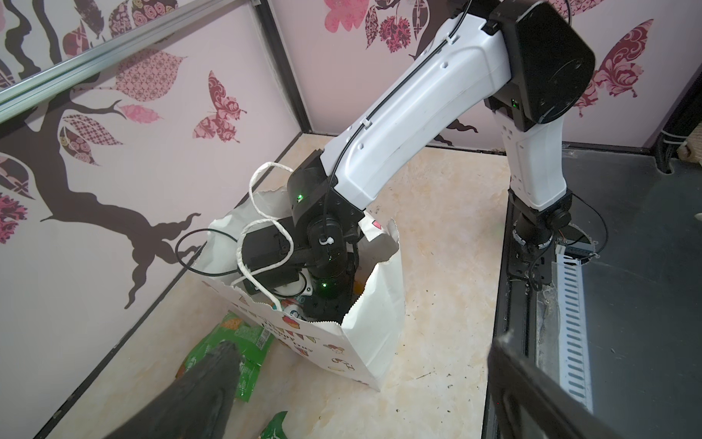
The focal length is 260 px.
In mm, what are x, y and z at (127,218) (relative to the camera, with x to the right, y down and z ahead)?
(-503, -4, 593)

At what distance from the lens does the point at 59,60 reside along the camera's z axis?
45.3 cm

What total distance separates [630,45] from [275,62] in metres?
0.906

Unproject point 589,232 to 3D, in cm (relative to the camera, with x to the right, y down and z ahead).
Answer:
(47.8, 2.4, 49.5)

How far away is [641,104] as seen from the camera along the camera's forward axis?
0.528 metres

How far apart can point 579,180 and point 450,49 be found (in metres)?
0.578

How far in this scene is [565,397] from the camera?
0.060 m

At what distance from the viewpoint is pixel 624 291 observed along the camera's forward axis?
1.390 ft

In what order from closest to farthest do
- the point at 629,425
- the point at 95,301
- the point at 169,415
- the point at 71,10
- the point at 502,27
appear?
the point at 169,415 → the point at 502,27 → the point at 629,425 → the point at 71,10 → the point at 95,301

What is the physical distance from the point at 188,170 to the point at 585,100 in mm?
998

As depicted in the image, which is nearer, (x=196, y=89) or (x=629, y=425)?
(x=629, y=425)

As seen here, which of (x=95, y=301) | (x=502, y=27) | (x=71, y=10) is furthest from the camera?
(x=95, y=301)

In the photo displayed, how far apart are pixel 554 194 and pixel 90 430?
0.882 m

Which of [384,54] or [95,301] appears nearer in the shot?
[95,301]

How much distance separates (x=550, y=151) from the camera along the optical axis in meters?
0.312

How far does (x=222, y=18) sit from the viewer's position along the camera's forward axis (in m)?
0.674

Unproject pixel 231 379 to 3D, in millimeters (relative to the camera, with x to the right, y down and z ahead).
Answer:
(-44, 55, 98)

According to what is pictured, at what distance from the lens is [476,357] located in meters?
0.422

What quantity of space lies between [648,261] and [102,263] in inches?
42.26

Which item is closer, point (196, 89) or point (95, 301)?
point (95, 301)

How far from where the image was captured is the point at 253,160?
86.1cm

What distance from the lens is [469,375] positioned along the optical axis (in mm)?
411

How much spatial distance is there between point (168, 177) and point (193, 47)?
307mm
